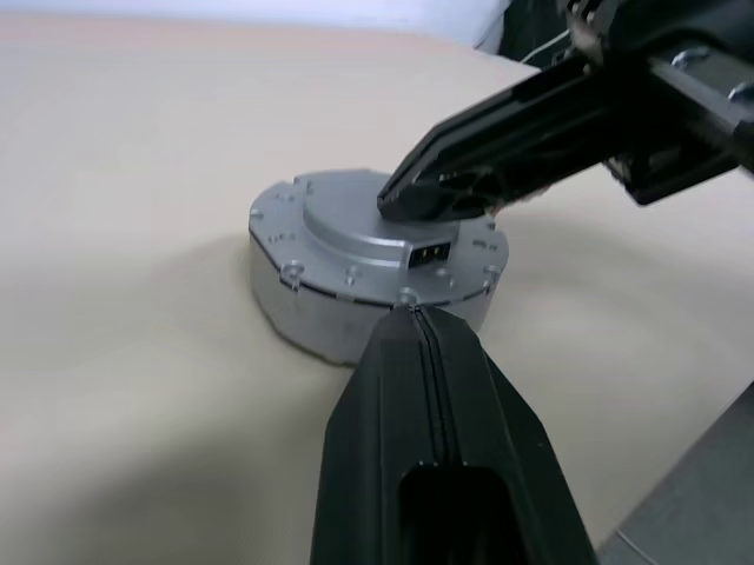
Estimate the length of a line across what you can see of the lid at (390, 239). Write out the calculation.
True size ~ 8.5 cm
Opposite edges: (250, 220), (506, 256)
Apparent size = sqrt((506 - 250)**2 + (256 - 220)**2) = 259 px
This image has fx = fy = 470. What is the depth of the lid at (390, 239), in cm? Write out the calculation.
Distance from the camera = focal length * true size / apparent size = 470 * 8.5 / 259 = 15.4 cm
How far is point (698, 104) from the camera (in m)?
0.090
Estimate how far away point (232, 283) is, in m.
0.177
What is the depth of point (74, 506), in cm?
10.9
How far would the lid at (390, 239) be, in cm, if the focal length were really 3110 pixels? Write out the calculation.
Distance from the camera = focal length * true size / apparent size = 3110 * 8.5 / 259 = 102.1 cm
